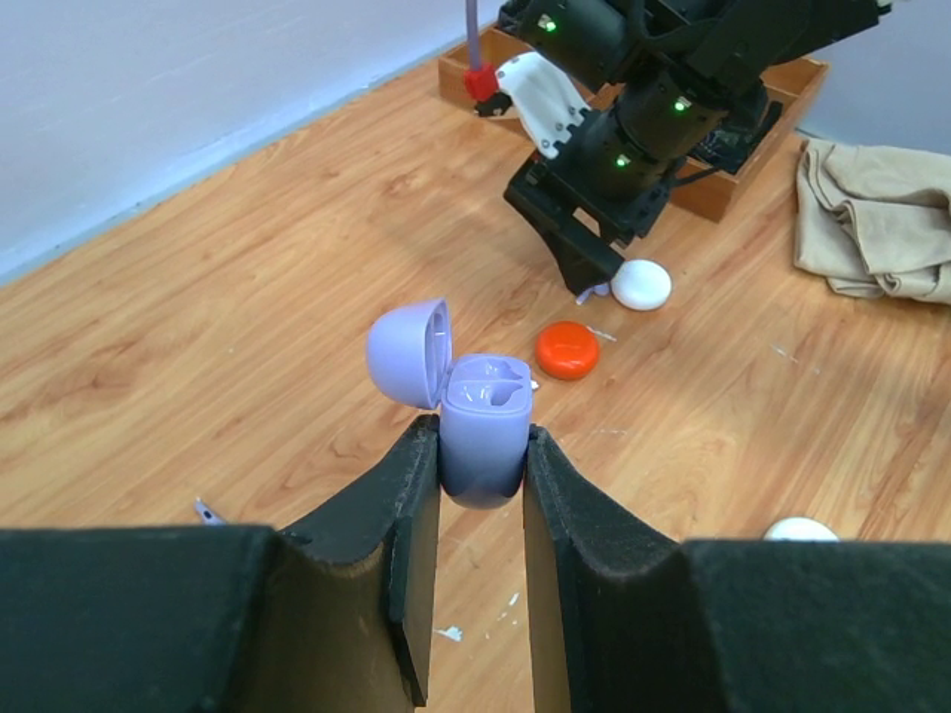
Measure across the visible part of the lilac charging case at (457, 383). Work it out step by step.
Real size: about 4.7 cm
Edges: (406, 306), (521, 481)
Size in the image = sqrt((521 - 406)^2 + (481 - 306)^2) = 209 px
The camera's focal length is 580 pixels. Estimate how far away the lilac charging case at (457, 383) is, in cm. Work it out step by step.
Distance = focal length * real size / size in the image = 580 * 4.7 / 209 = 13.0 cm
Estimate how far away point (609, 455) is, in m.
0.412
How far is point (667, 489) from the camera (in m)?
0.397
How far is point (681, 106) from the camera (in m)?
0.313
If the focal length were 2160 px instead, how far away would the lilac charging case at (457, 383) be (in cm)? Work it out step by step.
Distance = focal length * real size / size in the image = 2160 * 4.7 / 209 = 48.6 cm
